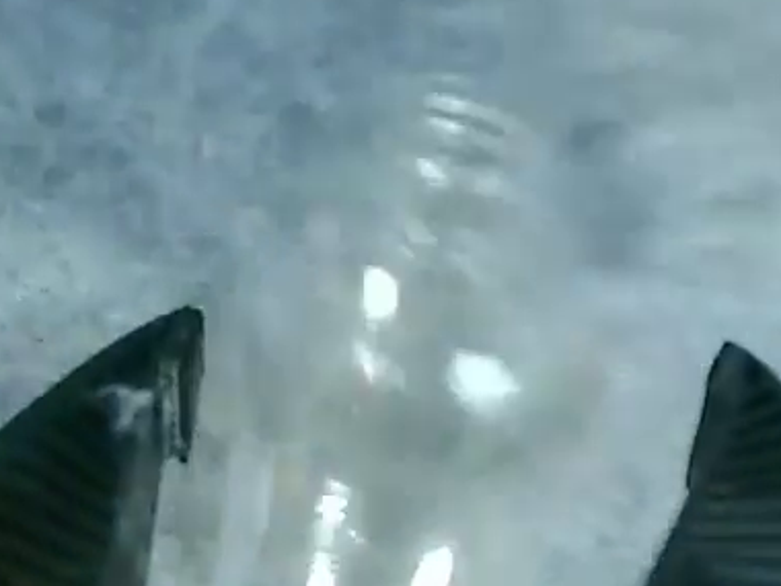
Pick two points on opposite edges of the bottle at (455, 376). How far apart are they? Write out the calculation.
True size ~ 5.2 cm
Endpoints: (249, 361), (601, 388)
Size in the image = sqrt((601 - 249)**2 + (388 - 361)**2) = 353 px
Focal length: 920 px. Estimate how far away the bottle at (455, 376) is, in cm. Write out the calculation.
Depth = focal length * true size / size in the image = 920 * 5.2 / 353 = 13.6 cm
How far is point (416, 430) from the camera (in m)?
0.142
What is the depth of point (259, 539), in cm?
15.4
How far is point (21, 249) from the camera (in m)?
0.133
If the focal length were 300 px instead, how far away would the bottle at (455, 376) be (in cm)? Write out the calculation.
Depth = focal length * true size / size in the image = 300 * 5.2 / 353 = 4.4 cm
